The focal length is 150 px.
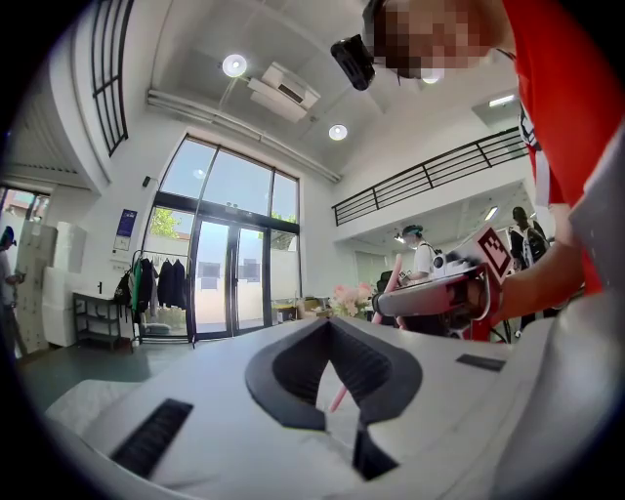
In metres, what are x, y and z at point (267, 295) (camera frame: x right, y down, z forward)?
(-1.146, 1.064, 3.148)

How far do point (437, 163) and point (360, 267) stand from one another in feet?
14.14

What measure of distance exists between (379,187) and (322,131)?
104.02 inches

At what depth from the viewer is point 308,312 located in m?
2.97

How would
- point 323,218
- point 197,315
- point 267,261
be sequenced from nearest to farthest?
point 197,315 < point 267,261 < point 323,218

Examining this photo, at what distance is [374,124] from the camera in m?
3.89

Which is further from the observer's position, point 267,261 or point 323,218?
point 323,218

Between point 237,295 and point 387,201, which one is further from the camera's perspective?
point 387,201

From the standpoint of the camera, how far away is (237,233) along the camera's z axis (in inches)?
120.18

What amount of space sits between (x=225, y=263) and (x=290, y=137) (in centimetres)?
421.7

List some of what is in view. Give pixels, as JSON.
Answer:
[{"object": "straw", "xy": [338, 395]}]

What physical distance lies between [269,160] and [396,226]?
411.5cm

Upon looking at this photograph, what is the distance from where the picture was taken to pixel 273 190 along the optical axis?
3.96m

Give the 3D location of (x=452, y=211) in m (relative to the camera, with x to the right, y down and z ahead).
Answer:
(3.415, -0.939, 2.924)

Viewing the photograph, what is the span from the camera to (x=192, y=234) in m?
2.40

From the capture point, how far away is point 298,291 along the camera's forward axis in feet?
12.37

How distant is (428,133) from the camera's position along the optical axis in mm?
2875

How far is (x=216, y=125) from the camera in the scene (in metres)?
2.60
